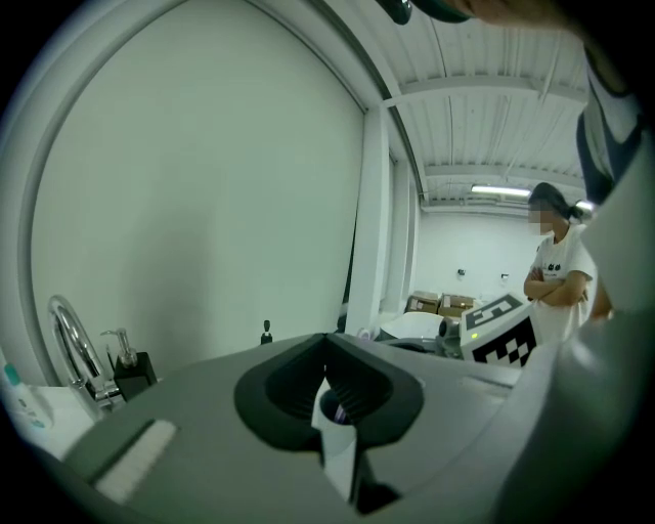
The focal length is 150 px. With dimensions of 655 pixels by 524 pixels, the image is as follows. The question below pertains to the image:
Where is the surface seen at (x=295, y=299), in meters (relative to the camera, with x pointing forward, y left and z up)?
(0.749, 0.158, -0.190)

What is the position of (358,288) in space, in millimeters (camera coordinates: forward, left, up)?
(1196, -250, -211)

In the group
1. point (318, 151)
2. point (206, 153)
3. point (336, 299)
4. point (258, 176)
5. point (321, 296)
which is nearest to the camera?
point (206, 153)

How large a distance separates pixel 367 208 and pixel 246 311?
3.495 feet

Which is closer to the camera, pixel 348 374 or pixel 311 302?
pixel 348 374

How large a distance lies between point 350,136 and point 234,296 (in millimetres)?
1281

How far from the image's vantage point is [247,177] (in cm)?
47.4

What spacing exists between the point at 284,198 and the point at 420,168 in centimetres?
254.5

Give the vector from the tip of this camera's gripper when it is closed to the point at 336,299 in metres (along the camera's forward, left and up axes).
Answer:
(0.977, -0.058, -0.219)

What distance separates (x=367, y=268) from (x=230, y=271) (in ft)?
3.07

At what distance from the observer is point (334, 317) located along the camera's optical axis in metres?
1.12

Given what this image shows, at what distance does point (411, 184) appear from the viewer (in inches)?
96.92

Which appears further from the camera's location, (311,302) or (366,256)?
(366,256)

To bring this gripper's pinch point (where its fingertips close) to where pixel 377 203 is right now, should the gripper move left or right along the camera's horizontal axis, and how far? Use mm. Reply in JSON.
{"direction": "right", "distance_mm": 376}

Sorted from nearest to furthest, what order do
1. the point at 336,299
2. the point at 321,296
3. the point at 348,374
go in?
the point at 348,374 < the point at 321,296 < the point at 336,299

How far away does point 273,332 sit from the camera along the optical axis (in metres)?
0.66

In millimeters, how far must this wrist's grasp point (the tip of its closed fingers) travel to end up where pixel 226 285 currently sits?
500

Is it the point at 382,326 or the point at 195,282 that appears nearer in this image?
the point at 195,282

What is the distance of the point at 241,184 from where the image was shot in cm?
46.1

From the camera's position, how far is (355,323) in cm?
122.0

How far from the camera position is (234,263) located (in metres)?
0.48

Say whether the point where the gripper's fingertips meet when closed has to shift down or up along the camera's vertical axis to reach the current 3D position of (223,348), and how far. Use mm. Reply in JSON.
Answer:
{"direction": "down", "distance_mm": 266}

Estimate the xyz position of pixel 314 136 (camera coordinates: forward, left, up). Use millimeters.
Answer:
(699, 66, 675)

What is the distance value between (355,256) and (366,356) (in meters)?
1.15

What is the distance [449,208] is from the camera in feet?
10.24

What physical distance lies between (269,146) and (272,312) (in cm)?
70.0

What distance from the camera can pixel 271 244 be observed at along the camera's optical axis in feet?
1.97
